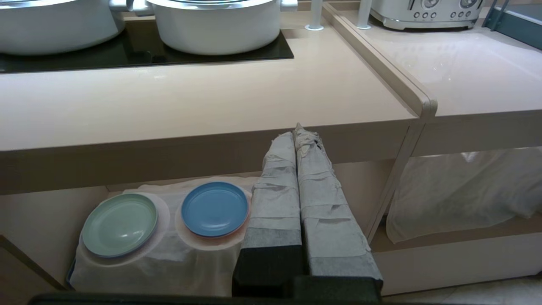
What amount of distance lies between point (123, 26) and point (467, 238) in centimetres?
120.4

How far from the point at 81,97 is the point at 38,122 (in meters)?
0.09

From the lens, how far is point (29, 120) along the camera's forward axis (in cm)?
45.2

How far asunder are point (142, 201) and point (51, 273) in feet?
0.87

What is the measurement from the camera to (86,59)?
2.092ft

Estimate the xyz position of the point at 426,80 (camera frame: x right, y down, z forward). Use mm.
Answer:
(329, -156, 572)

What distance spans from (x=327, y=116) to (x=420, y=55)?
1.295 ft

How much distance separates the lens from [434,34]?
796 mm

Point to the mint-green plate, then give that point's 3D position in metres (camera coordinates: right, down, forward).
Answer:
(119, 225), at (-0.435, 0.202, 0.776)

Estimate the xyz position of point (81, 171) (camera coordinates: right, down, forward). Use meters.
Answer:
(-0.308, 0.027, 0.440)

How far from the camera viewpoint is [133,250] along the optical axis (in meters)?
0.72

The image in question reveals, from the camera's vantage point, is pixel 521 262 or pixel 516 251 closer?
pixel 516 251

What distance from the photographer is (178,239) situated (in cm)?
75.3

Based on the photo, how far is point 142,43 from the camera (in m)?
0.71

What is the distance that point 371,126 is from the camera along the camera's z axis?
462 mm

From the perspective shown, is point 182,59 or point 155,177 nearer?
point 155,177

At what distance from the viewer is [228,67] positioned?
1.999ft

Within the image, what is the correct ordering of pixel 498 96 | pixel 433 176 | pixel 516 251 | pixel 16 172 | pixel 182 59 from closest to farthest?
pixel 16 172 < pixel 498 96 < pixel 182 59 < pixel 433 176 < pixel 516 251
